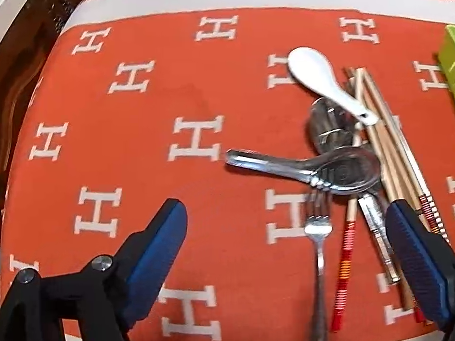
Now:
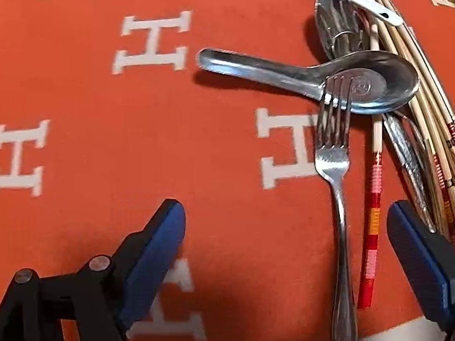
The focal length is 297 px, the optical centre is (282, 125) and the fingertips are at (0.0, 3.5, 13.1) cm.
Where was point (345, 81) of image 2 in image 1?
[332, 169]
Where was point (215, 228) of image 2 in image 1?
[234, 268]
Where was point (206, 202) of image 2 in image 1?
[228, 251]
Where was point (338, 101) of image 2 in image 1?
[323, 185]
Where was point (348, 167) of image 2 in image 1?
[329, 231]
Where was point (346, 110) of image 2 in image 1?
[329, 191]
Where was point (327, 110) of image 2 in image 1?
[315, 191]
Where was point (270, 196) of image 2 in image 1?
[272, 249]
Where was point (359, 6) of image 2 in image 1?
[346, 109]
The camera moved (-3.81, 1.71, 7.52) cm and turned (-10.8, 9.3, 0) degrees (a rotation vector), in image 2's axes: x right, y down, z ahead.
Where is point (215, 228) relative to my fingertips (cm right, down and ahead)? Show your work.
In image 1: (234, 268)
Lens distortion: too large to triangulate
Depth by eye: about 14.2 cm
Right of the camera: about -3.4 cm
Down from the camera: about 5.2 cm
From the fingertips = (right, down, depth) - fingertips = (-3.4, 5.2, 14.2) - (0.0, 3.5, 13.1) = (-3.4, 1.7, 1.1) cm
If I closed now, would that point be between the fingertips? no
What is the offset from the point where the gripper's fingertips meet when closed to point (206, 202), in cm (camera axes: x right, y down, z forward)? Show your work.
In image 1: (228, 251)
Lens distortion: too large to triangulate
Depth by eye: about 14.6 cm
Right of the camera: about -3.9 cm
Down from the camera: about 3.9 cm
From the fingertips = (right, down, depth) - fingertips = (-3.9, 3.9, 14.6) - (0.0, 3.5, 13.1) = (-3.9, 0.4, 1.5) cm
If I closed now, would that point be between the fingertips? maybe
